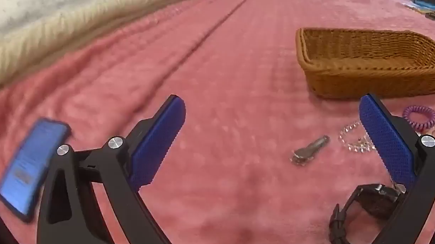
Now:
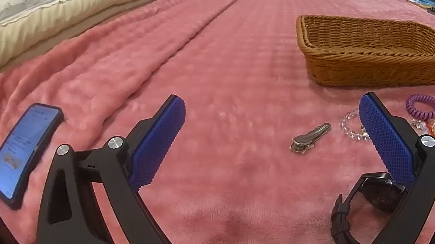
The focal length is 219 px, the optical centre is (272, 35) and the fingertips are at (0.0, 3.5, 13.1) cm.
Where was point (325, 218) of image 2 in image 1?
[324, 225]
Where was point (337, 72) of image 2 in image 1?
[335, 86]
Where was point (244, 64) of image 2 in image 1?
[246, 77]
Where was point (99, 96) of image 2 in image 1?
[105, 111]
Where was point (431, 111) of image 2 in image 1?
[426, 122]
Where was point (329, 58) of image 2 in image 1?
[328, 74]
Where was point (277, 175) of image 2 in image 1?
[280, 185]
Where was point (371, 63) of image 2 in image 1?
[368, 77]
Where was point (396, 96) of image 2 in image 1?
[394, 107]
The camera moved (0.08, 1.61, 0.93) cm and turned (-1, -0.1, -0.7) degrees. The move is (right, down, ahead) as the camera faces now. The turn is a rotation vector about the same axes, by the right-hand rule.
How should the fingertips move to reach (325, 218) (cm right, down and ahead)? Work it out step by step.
Match in image 1: (324, 225)
Lens distortion: too large to triangulate
Depth by eye ≈ 11.4 cm
Right of the camera ≈ 3.8 cm
Down from the camera ≈ 13.4 cm
From the fingertips = (right, down, depth) - fingertips = (3.8, 13.4, 11.4) - (0.0, 3.5, 13.1) = (3.8, 9.9, -1.7) cm
Would the fingertips close on that exact spot? no
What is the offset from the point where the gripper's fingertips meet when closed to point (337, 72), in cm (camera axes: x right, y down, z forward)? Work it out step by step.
Match in image 1: (335, 86)
Lens distortion: small
Without the rotation = (335, 86) rotated by (1, 0.1, 0.7) degrees = (335, 83)
Shift in y = 83 - 72 = 11 px
Pixels from centre = 83 - 35 = 48 px
Depth = (focal length · move down - pixels from centre · move ahead) / shift = (219 · 1.61 - 48 · 0.93) / 11 = (352.59 - 44.64) / 11 = 307.95 / 11 = 28.0 cm
Right of the camera ≈ 8.6 cm
Down from the camera ≈ 4.9 cm
From the fingertips = (right, down, depth) - fingertips = (8.6, 4.9, 28.0) - (0.0, 3.5, 13.1) = (8.6, 1.4, 14.9) cm
Would the fingertips close on that exact spot? no
